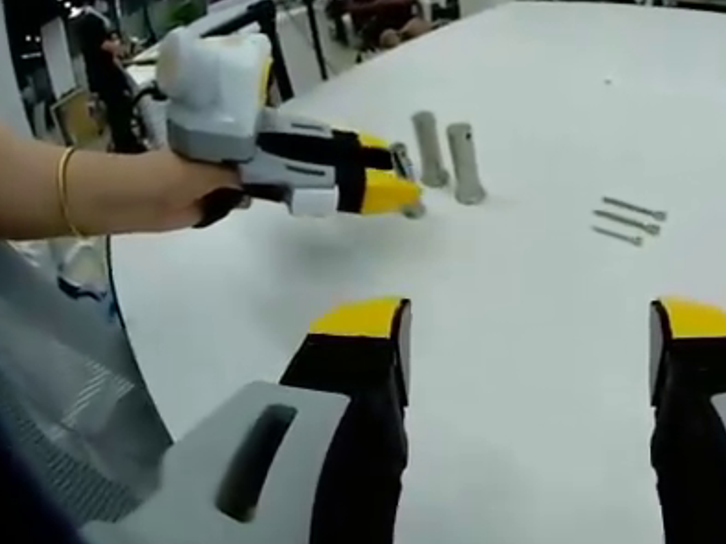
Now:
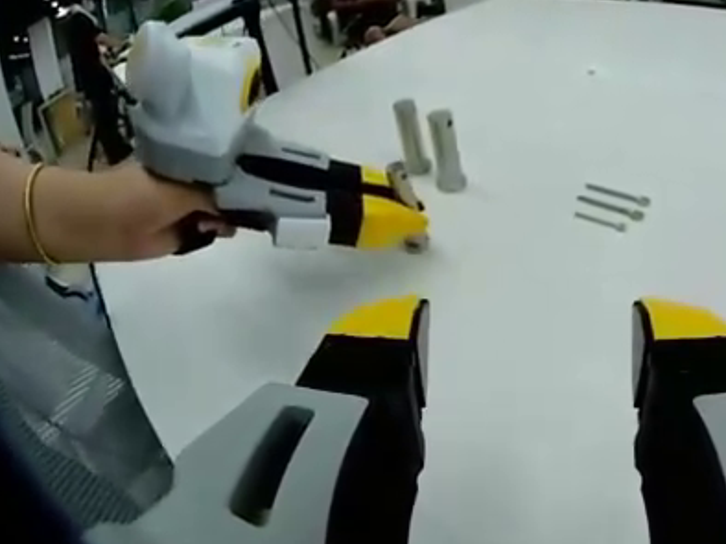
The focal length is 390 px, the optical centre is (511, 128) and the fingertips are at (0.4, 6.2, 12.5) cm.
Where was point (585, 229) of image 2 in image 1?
[601, 242]
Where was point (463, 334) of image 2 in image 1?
[474, 339]
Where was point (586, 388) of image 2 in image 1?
[598, 393]
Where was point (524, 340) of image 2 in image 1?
[538, 348]
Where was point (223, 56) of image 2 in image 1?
[243, 52]
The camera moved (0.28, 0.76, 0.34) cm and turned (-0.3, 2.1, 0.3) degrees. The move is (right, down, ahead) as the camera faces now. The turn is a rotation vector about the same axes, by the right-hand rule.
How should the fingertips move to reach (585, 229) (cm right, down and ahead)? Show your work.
Same point in image 1: (601, 242)
Lens distortion: small
With the camera's turn undone = (601, 242) rotated by (0.3, -2.1, -0.3) degrees = (587, 238)
Parallax in y = 238 - 229 = 9 px, too small to triangulate
Depth by eye ~ 26.0 cm
Right of the camera ~ 5.1 cm
Down from the camera ~ 7.0 cm
From the fingertips = (right, down, depth) - fingertips = (5.1, 7.0, 26.0) - (0.4, 6.2, 12.5) = (4.7, 0.8, 13.5) cm
Between the fingers? no
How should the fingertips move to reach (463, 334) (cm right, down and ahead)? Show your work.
Same point in image 1: (474, 339)
Lens distortion: too large to triangulate
Depth by eye ~ 19.1 cm
Right of the camera ~ -2.6 cm
Down from the camera ~ 11.3 cm
From the fingertips = (right, down, depth) - fingertips = (-2.6, 11.3, 19.1) - (0.4, 6.2, 12.5) = (-3.0, 5.1, 6.6) cm
Between the fingers? no
